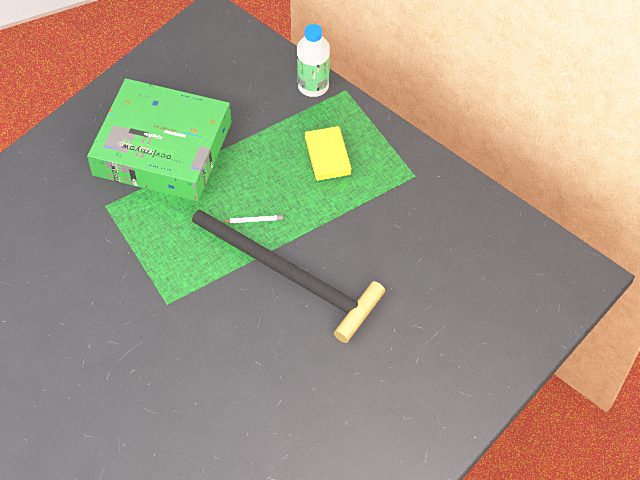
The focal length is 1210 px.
In camera coordinates, the box at pixel (x=160, y=139) has a depth of 2.06 m.
From the lens, the sponge at pixel (x=328, y=154) is about 2.09 m away.
From the lens, the bottle at pixel (x=313, y=62) is about 2.11 m away.
The pencil at pixel (x=254, y=219) sits 2.04 m from the camera.
Along the camera's viewing axis, the surface at (x=191, y=184) is 2.03 m out.
The distance from the camera to the surface at (x=51, y=90) minus the distance to the surface at (x=454, y=348) comes out to 1.45 m.
The camera sees the surface at (x=455, y=459) at a depth of 1.82 m.
